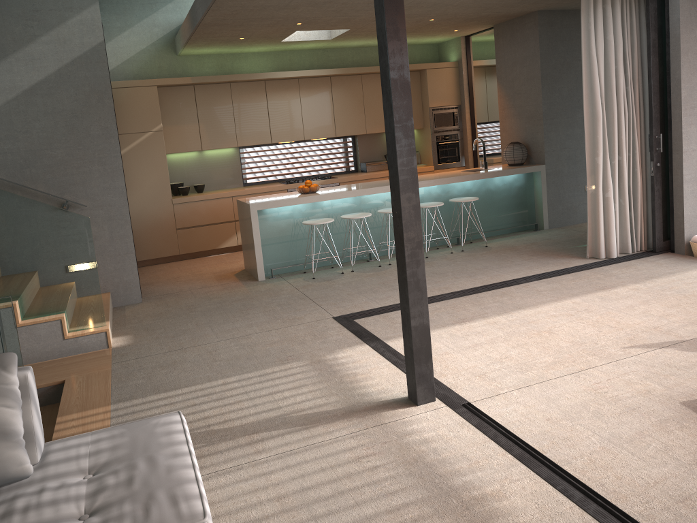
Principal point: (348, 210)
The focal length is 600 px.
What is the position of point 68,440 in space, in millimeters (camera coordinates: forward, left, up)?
(2681, 1248, -1021)

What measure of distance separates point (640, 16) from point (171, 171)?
652cm

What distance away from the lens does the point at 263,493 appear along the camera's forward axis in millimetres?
2793

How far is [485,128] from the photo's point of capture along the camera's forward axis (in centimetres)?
1113

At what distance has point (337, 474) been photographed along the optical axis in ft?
9.48

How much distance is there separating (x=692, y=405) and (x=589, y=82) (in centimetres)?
391

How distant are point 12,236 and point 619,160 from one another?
587 cm

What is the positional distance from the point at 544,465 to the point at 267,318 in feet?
10.3

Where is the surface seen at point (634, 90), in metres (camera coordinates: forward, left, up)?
(6.43, -3.06, 1.28)

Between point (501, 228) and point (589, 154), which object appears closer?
point (589, 154)

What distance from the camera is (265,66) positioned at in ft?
30.9

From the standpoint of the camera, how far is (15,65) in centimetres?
587

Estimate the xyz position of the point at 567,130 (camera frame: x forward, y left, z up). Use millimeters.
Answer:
(8334, -3032, 1116)

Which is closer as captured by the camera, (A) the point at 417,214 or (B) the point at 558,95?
(A) the point at 417,214

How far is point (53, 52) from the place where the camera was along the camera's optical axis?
5984mm

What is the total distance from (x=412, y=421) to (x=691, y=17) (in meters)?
5.21

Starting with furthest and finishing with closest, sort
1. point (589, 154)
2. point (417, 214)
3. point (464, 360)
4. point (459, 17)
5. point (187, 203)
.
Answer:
point (187, 203)
point (459, 17)
point (589, 154)
point (464, 360)
point (417, 214)

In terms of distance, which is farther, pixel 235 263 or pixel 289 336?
pixel 235 263

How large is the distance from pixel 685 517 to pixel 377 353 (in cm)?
230

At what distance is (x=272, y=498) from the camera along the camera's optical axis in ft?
9.02

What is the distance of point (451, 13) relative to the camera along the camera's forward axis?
7.57 metres

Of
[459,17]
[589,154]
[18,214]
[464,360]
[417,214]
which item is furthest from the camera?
[459,17]

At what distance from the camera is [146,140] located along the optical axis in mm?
8294
